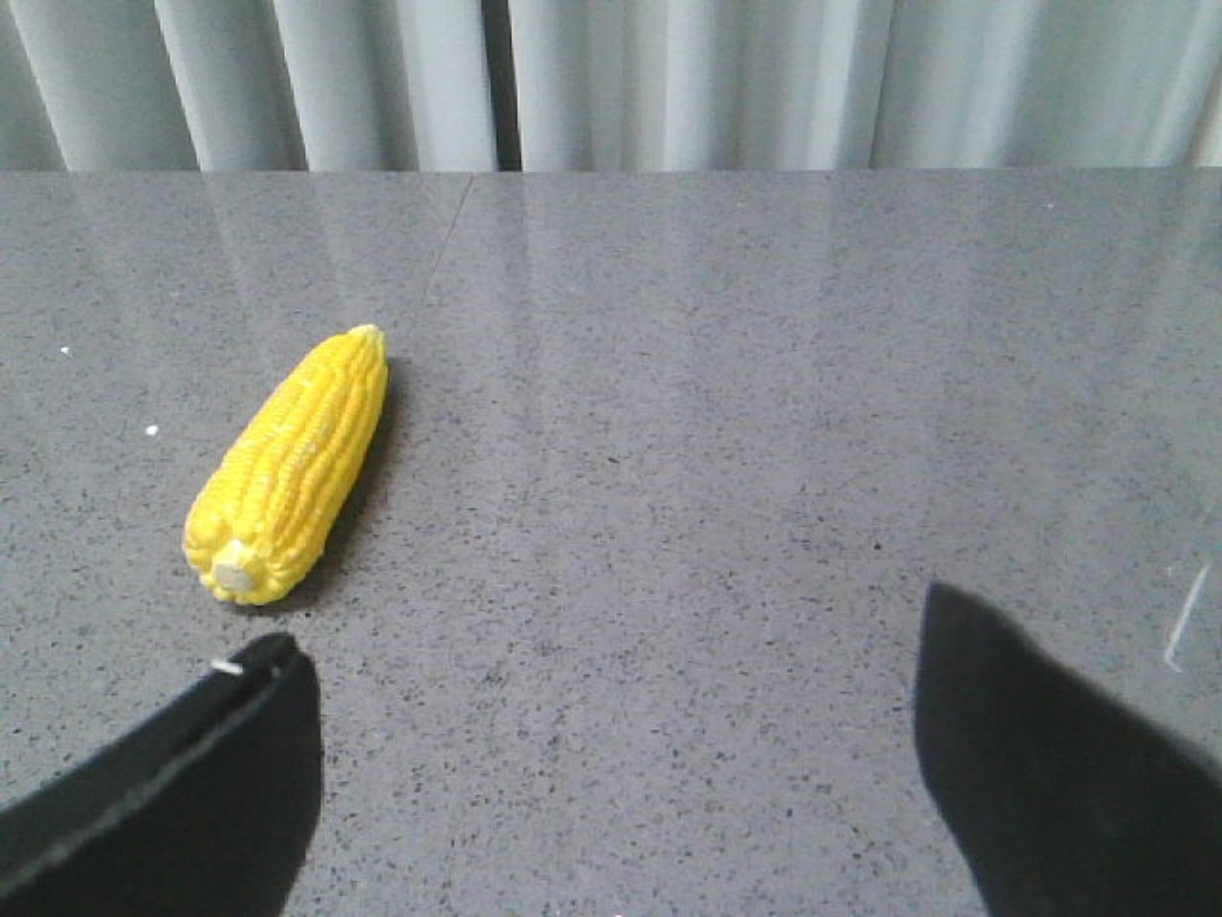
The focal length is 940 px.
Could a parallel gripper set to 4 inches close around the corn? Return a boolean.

True

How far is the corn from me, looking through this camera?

Maybe 13.8 inches.

